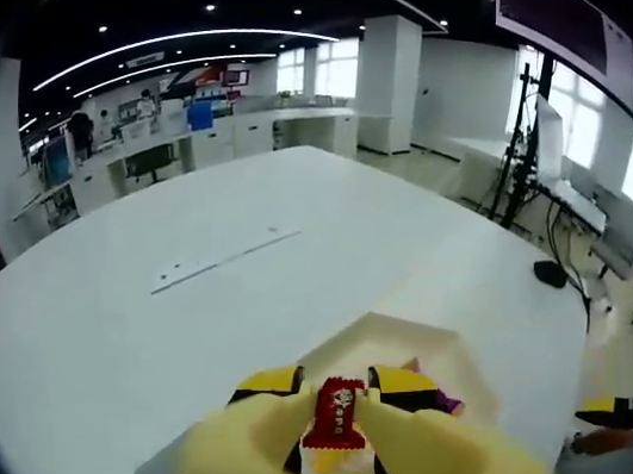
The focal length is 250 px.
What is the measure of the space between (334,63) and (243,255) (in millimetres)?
5849

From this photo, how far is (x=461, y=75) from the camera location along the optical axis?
3195mm

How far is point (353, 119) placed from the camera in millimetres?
2818

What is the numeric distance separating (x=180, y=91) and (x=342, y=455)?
18.874 feet

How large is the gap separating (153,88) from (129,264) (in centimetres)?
719.6

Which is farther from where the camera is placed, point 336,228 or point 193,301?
point 336,228

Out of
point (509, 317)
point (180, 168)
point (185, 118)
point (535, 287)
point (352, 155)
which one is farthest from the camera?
point (352, 155)

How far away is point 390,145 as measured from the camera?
12.836 feet

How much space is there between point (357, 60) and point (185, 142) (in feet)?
13.32

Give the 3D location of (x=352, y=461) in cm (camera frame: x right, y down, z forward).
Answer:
(2.6, 18.3, 14.3)

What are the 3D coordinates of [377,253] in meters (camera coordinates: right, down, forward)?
(0.106, 0.028, 0.431)

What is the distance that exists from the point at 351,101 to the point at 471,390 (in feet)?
17.81

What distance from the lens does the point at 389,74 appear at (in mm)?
3325

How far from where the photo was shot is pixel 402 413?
0.06m

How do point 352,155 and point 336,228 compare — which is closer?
point 336,228

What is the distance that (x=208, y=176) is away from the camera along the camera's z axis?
78.8 centimetres

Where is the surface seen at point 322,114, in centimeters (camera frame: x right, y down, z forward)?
(4.9, -138.3, 261.3)

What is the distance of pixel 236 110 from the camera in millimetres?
3313

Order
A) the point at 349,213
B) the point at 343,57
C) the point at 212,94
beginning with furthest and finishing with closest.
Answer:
the point at 212,94, the point at 343,57, the point at 349,213

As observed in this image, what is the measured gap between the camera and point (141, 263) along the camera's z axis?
402 millimetres

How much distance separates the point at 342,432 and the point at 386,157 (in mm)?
4074

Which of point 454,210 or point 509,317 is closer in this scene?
point 509,317

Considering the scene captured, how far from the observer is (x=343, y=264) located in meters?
0.40
